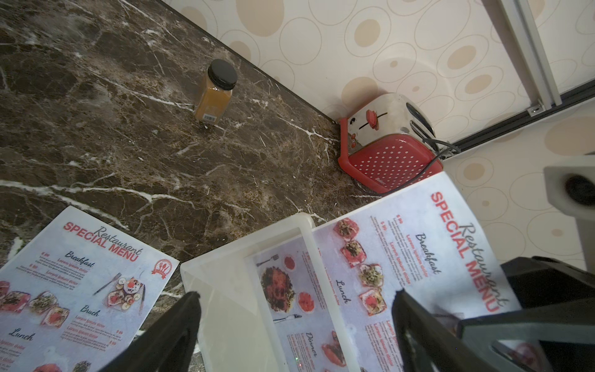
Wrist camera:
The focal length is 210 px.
If something is placed just left of the spice jar in the picture, is it on the side of the spice jar that faces the menu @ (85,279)?
Answer:
yes
Sorting detections by x descending, would the menu come after or before an object sitting exactly at the image centre?
Answer:
after
Tearing strips off a print of this image starting at its top, which of the menu or the spice jar is torn away first?
Answer:
the spice jar
